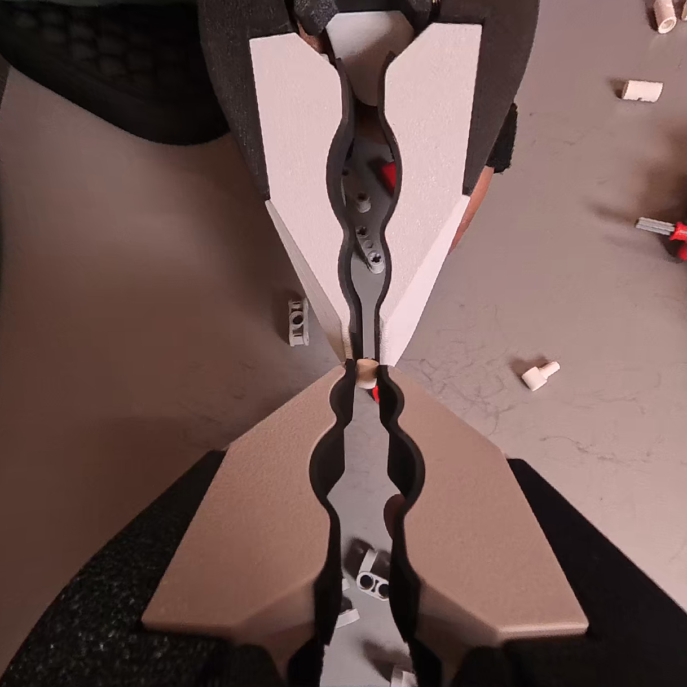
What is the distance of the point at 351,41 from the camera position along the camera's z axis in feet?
0.514

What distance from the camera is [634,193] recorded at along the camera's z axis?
8.78 inches

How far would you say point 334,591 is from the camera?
0.232 ft

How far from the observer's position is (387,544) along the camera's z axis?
0.176 m

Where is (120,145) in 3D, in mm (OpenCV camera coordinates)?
(-118, -102, 273)

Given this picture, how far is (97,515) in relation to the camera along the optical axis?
0.646ft

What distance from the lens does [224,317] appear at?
226 mm

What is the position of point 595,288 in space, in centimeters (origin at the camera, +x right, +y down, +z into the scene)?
(11.7, -2.3, 20.7)

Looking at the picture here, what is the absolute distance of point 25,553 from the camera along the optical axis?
7.67 inches

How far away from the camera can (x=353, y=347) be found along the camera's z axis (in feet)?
0.508

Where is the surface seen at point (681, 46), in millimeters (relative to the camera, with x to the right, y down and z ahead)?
(177, -150, 251)

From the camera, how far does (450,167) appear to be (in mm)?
137
